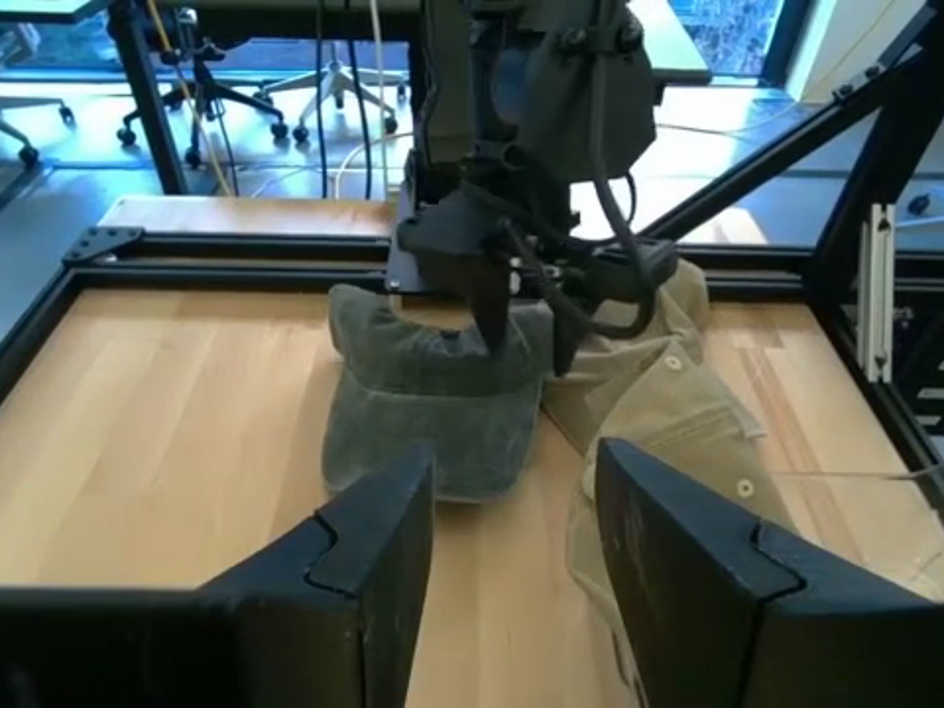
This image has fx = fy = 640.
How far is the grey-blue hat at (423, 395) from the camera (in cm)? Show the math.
Actual size: about 15.0 cm
Edge pixels: (337, 389), (539, 405)
Size in pixels = sqrt((539 - 337)^2 + (405 - 389)^2) = 203 px
Depth = focal length * actual size / size in pixels = 640 * 15.0 / 203 = 47.3 cm
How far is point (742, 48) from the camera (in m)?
3.236
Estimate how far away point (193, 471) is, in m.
0.466
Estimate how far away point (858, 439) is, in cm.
50.6
